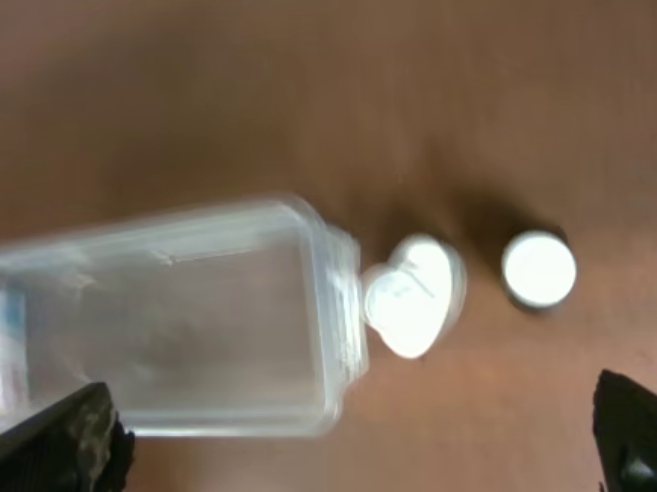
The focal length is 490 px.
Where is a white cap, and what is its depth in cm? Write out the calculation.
Pixel: (539, 268)
Opposite edges: (522, 235), (556, 303)
Apparent span = sqrt((556 - 522)^2 + (303 - 235)^2) = 76 px
Actual span ≈ 3.4 cm
Distance = focal length * actual span / apparent span = 490 * 3.4 / 76 = 21.9 cm
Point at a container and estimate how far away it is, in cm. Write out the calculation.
Pixel: (189, 306)
Opposite edges: (144, 220), (161, 434)
Apparent span = sqrt((161 - 144)^2 + (434 - 220)^2) = 215 px
Actual span ≈ 18.3 cm
Distance = focal length * actual span / apparent span = 490 * 18.3 / 215 = 41.7 cm
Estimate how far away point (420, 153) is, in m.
0.349
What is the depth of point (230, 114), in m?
0.405
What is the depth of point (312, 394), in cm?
36.8
